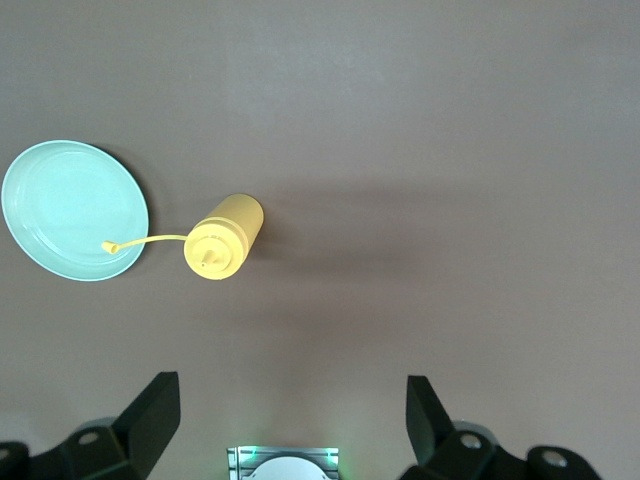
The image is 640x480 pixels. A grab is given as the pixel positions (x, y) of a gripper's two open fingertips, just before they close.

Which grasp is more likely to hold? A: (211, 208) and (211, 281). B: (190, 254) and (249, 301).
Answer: A

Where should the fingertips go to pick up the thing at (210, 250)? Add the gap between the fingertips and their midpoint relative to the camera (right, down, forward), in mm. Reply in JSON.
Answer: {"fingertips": [[187, 221], [249, 269]], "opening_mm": 82, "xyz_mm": [-111, 5, 414]}

